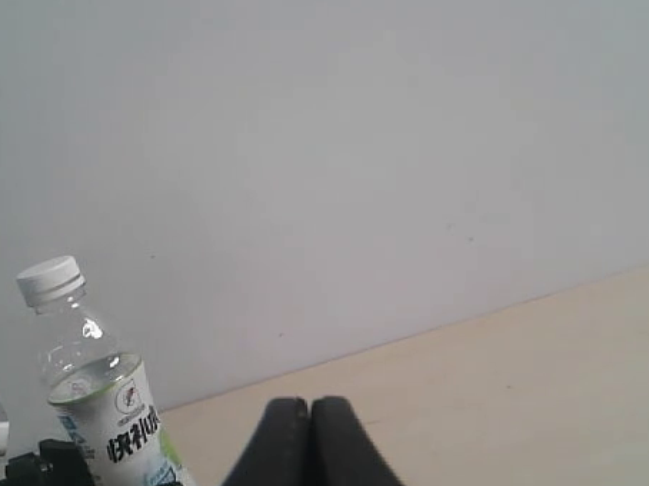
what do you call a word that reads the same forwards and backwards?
it's called a palindrome.
Measure the straight-line distance from the surface at (479, 139) to the bottle at (117, 430). [centimeters] Number only.
39.8
What distance separates the bottle at (117, 430) from the camera (centimeters)? Number only.
46.1
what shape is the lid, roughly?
a short round cylinder
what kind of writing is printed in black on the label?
chinese characters
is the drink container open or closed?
closed
